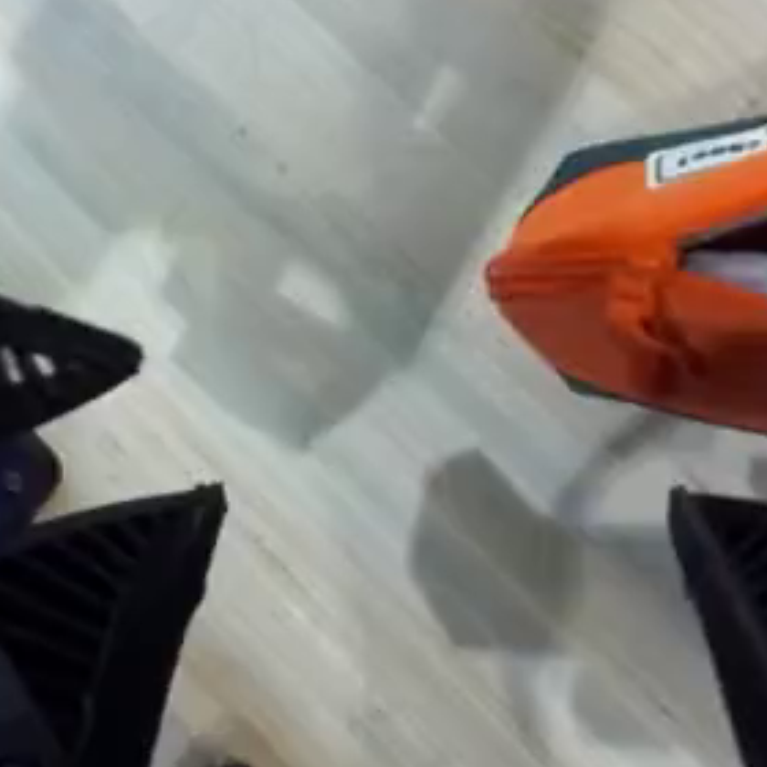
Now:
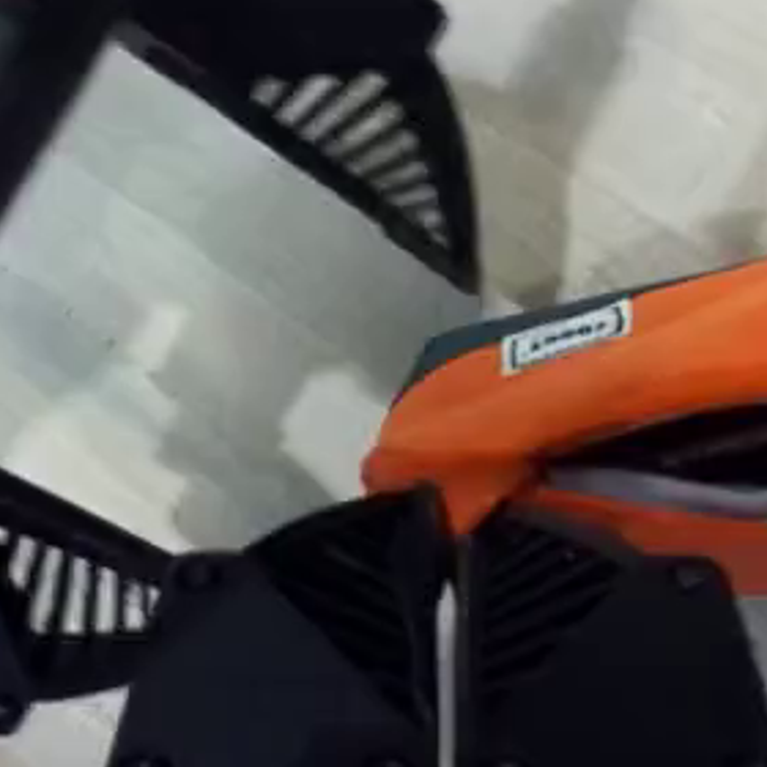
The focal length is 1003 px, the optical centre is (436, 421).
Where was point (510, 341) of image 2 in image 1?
[656, 157]
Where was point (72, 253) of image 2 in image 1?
[214, 34]
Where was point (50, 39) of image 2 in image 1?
out of view
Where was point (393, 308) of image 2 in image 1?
[532, 121]
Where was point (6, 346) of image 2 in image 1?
[141, 124]
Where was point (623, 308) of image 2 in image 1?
out of view
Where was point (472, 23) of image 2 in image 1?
out of view
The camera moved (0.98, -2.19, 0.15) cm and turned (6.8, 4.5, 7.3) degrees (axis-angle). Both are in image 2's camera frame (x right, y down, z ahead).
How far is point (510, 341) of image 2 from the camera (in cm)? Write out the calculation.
Match in image 1: (656, 157)
Lens distortion: small
Corrected for the turn = (656, 157) rotated by (-6.8, -4.5, -7.3) degrees = (544, 264)
Shift in y = 264 − 341 = -77 px
Pixels from centre = 264 − 421 = -157 px
Depth = (focal length × move down − pixels from centre × move ahead) / shift = (1003 × (-2.19) − (-157) × 0.15) / (-77) = (-2196.57 − (-23.55)) / (-77) = -2173.02 / (-77) = 28.2 cm
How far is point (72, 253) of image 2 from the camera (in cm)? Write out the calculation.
Match in image 1: (214, 34)
Lens distortion: small
Corrected for the turn = (214, 34) rotated by (-6.8, -4.5, -7.3) degrees = (100, 194)
Shift in y = 194 − 253 = -59 px
Pixels from centre = 194 − 421 = -227 px
Depth = (focal length × move down − pixels from centre × move ahead) / shift = (1003 × (-2.19) − (-227) × 0.15) / (-59) = (-2196.57 − (-34.05)) / (-59) = -2162.52 / (-59) = 36.7 cm
